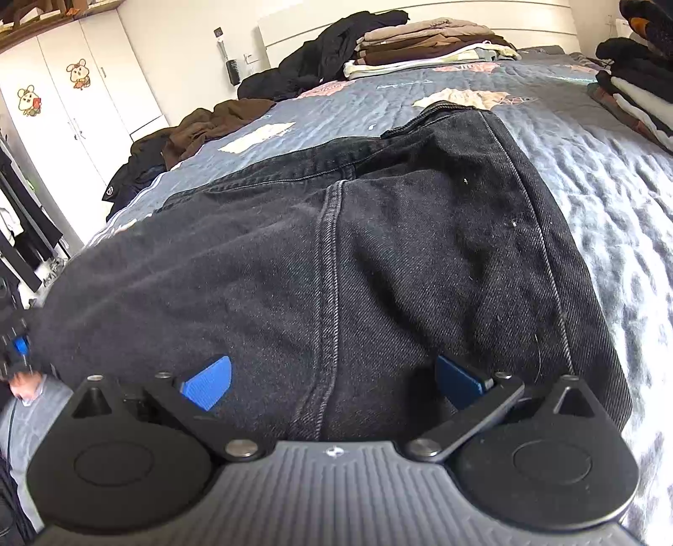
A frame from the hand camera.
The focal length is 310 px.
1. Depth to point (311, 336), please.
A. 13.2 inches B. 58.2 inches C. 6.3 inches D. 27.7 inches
C
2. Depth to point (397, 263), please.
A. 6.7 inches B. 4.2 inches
A
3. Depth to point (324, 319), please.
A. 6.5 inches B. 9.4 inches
A
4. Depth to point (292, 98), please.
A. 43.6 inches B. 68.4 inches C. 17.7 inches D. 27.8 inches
A
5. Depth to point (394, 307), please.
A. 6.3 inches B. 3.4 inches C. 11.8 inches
A
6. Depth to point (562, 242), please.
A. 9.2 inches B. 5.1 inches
B
